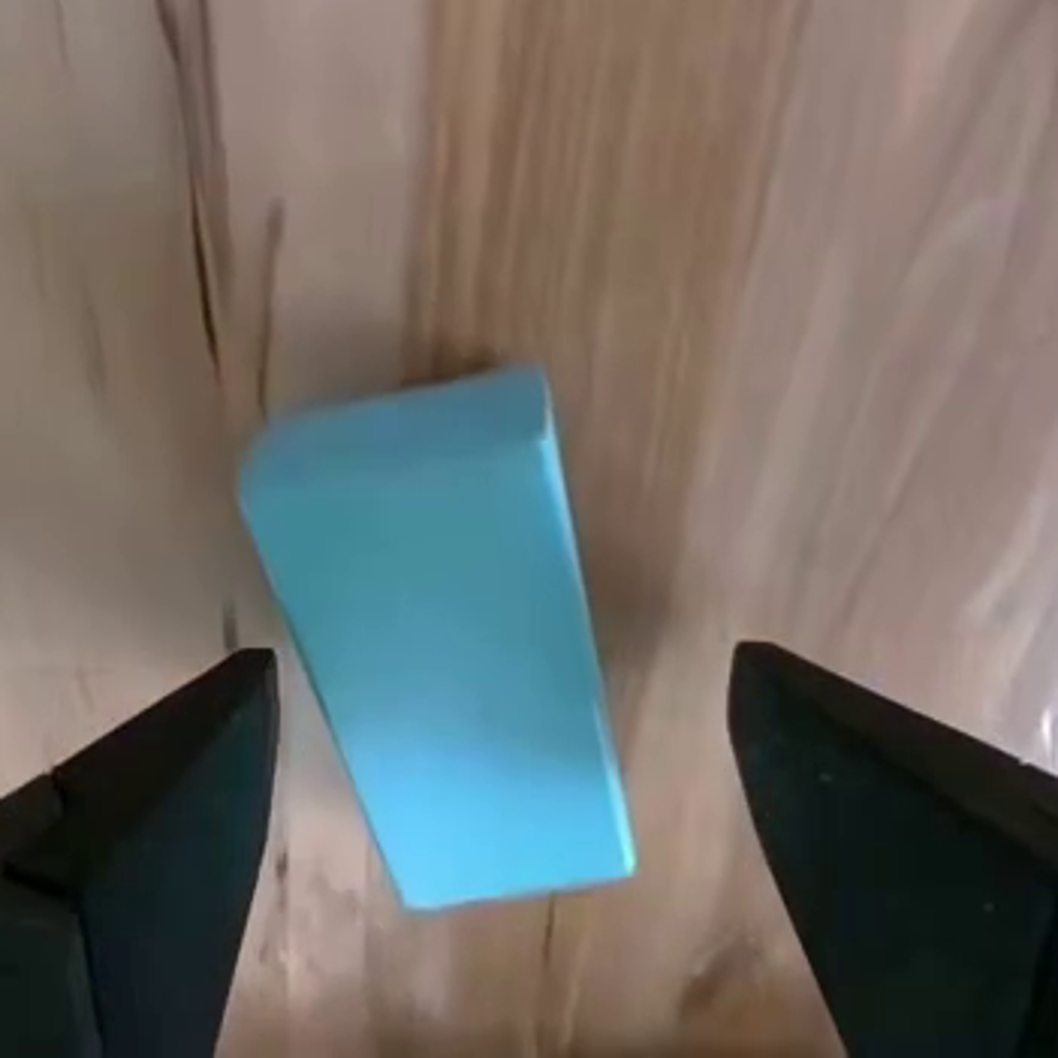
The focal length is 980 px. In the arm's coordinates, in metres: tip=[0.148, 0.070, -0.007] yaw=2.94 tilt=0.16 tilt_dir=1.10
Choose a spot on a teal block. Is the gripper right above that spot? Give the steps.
Teal block: at (435, 643)
Going straight down, the gripper lands at: (515, 683)
Gap right in the picture ≈ -0.009 m
Gap up in the picture ≈ 0.013 m
Picture right, in the arm's axes = (cos(yaw), sin(yaw)) = (cos(2.94), sin(2.94)) = (-0.980, 0.200)
Picture up, in the arm's axes = (-sin(yaw), cos(yaw)) = (-0.200, -0.980)
Move = gap right × picture right + gap up × picture up = -0.009 × (-0.980, 0.200) + 0.013 × (-0.200, -0.980) = (0.006, -0.015) m
New position = tip + move = (0.148, 0.070) + (0.006, -0.015) = (0.154, 0.055) m
Distance to move = √(0.006² + (-0.015)²) = 0.016 m
Lined up (within 0.02 m)? 0.016 < 0.02, so yes
